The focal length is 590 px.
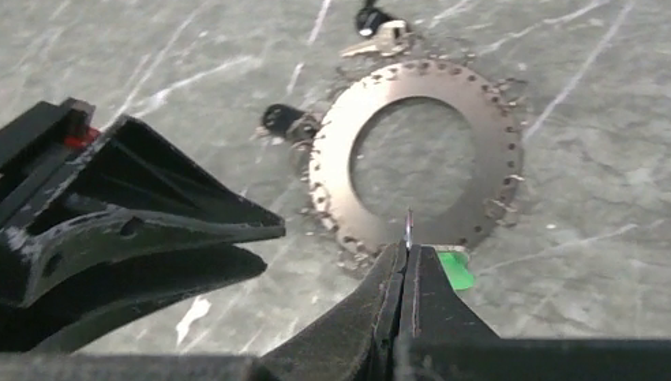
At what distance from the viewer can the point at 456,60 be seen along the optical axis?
0.391 meters

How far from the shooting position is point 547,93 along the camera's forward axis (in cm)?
35.5

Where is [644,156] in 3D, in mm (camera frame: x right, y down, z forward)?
(179, -20, 319)

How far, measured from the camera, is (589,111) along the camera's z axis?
1.116ft

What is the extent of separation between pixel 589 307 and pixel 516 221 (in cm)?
6.5

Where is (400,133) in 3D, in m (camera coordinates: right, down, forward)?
(0.044, -0.038, 0.393)

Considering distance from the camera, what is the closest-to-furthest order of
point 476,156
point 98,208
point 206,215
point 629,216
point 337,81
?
point 98,208 < point 206,215 < point 629,216 < point 476,156 < point 337,81

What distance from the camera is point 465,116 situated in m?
0.375

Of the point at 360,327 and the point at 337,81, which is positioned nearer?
the point at 360,327

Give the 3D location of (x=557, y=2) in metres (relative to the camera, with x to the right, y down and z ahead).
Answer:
(0.146, -0.125, 0.371)

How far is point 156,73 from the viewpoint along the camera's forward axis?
0.507 m

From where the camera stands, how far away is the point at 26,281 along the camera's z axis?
17.9 centimetres

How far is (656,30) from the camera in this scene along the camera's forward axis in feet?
1.104

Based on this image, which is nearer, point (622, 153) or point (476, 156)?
point (622, 153)

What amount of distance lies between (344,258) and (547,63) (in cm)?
18.0

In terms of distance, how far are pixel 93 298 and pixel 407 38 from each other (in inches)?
10.67

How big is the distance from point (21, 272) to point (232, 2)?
363 mm

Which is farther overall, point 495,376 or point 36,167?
point 36,167

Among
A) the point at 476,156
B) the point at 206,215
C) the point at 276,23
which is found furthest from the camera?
the point at 276,23

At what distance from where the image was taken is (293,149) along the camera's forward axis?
1.398ft

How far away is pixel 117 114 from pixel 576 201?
1.212 feet

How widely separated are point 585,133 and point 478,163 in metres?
0.068

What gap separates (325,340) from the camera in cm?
8.7
